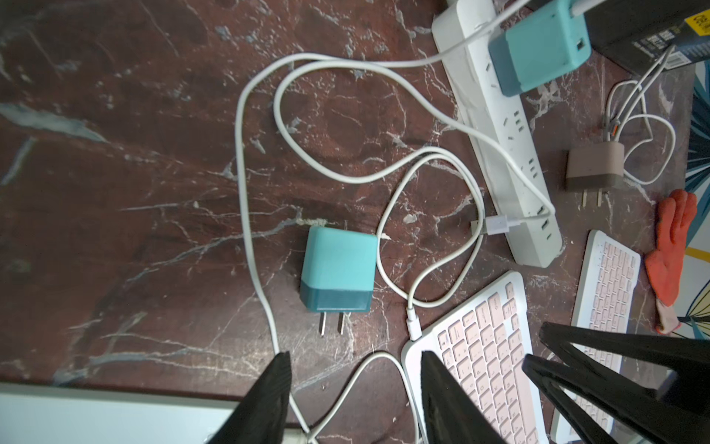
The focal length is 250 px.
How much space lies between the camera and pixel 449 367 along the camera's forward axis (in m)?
0.212

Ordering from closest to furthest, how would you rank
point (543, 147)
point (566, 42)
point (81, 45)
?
point (81, 45)
point (566, 42)
point (543, 147)

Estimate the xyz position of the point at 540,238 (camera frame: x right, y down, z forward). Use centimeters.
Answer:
(16.8, 1.5, 22.5)

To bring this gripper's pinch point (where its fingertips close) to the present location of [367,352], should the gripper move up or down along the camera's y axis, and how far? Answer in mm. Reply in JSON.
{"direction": "down", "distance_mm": 40}

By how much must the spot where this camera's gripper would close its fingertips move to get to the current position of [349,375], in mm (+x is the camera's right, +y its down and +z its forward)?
(-3, 53, 82)

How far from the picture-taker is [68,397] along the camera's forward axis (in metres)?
0.113

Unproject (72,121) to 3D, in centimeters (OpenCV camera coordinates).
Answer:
(-12.6, -4.2, 11.1)

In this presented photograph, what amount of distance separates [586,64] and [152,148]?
432 millimetres

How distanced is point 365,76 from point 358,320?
0.161 meters

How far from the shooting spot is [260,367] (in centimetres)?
15.1

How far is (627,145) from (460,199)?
1.082 feet

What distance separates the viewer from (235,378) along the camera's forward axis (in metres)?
0.146

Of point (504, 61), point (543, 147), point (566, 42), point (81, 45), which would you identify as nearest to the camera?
point (81, 45)

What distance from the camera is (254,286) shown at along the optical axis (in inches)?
5.80

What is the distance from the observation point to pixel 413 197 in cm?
19.4

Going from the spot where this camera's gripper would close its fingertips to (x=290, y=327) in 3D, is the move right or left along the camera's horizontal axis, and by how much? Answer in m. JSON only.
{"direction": "left", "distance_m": 0.041}

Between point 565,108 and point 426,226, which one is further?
point 565,108

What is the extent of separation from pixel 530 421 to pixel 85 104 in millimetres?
434

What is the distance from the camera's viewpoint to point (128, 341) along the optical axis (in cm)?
12.3

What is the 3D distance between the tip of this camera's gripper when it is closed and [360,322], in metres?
0.086

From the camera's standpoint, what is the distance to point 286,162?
15.2 cm

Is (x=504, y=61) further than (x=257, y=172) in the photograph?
Yes

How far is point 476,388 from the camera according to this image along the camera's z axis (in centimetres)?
23.0

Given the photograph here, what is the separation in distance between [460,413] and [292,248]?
11.7cm

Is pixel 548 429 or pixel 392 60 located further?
pixel 548 429

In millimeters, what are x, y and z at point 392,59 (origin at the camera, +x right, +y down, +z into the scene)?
(28, -109, 179)

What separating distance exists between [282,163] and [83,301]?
0.113m
